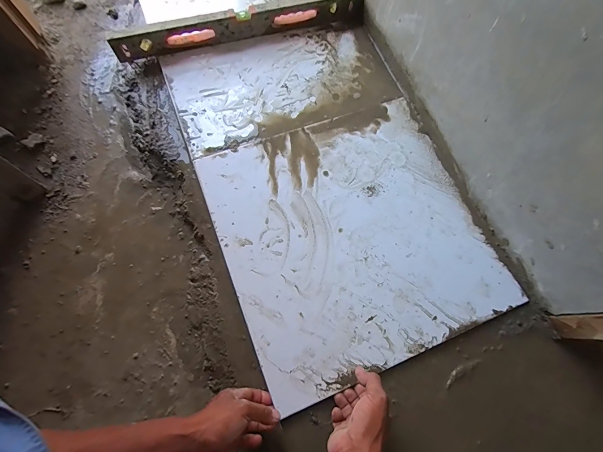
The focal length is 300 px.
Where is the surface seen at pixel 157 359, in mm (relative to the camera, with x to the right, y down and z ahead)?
(-254, 234, 525)

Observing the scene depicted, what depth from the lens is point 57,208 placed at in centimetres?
59.6

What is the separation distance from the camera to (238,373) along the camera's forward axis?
1.642 feet

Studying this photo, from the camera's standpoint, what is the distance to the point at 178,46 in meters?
0.67

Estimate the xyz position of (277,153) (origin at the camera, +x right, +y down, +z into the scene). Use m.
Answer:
(-0.050, -0.151, 0.624)

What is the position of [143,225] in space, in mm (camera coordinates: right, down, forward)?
(-316, -1, 597)

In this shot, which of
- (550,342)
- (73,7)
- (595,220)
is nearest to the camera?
(595,220)

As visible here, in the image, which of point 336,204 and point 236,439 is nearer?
point 236,439

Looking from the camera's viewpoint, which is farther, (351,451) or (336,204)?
(336,204)

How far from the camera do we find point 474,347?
0.53 metres

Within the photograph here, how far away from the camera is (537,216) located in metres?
0.48

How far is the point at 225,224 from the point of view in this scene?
56.8 centimetres

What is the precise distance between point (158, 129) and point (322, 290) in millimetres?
472

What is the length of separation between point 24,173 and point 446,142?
2.790ft

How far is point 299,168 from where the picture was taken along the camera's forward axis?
2.017ft

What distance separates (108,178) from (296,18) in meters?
0.56

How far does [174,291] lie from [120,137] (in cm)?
36.6

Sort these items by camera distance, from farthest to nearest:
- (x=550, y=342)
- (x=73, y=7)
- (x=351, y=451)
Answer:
(x=73, y=7) > (x=550, y=342) > (x=351, y=451)

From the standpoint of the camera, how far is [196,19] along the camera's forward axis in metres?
0.64

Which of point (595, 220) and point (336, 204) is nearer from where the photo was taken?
point (595, 220)

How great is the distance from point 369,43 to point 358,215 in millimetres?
448

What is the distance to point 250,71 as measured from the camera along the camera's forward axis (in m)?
0.68
